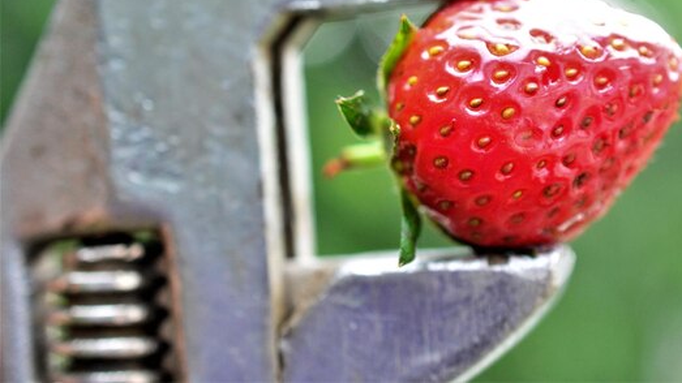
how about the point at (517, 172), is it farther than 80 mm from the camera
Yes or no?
yes
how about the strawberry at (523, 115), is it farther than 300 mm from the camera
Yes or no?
no
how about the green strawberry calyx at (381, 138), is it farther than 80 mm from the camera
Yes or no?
yes
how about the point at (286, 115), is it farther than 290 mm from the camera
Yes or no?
no
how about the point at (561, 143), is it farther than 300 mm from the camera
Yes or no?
no
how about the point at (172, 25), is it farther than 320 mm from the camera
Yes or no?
no
